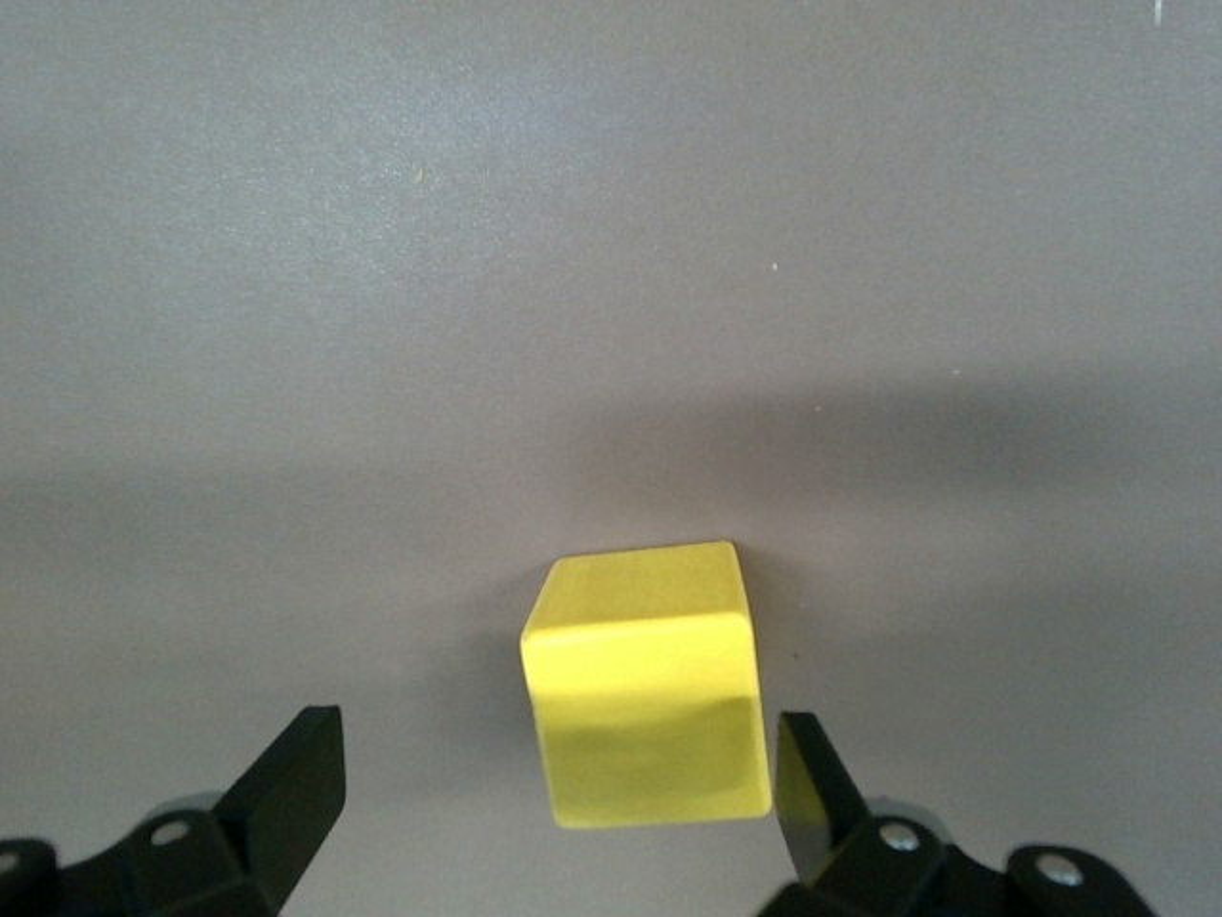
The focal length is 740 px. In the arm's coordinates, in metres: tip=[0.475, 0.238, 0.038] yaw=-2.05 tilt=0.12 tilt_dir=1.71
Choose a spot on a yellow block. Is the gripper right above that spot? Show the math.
Yellow block: pixel (650, 690)
Spot straight below the gripper: (567, 730)
Offset right in the image ≈ 0.019 m
Offset up in the image ≈ 0.016 m
Image right, in the arm's axes = (cos(yaw), sin(yaw)) = (cos(-2.05), sin(-2.05)) = (-0.461, -0.887)
Image up, in the arm's axes = (-sin(yaw), cos(yaw)) = (0.887, -0.461)
Move = offset right × image right + offset up × image up = 0.019 × (-0.461, -0.887) + 0.016 × (0.887, -0.461) = (0.005, -0.024) m
Target = tip + move = (0.475, 0.238) + (0.005, -0.024) = (0.480, 0.214) m
Length of the move = √(0.005² + (-0.024)²) = 0.025 m
Lined up (within 0.02 m)? 0.025 ≥ 0.02, so no
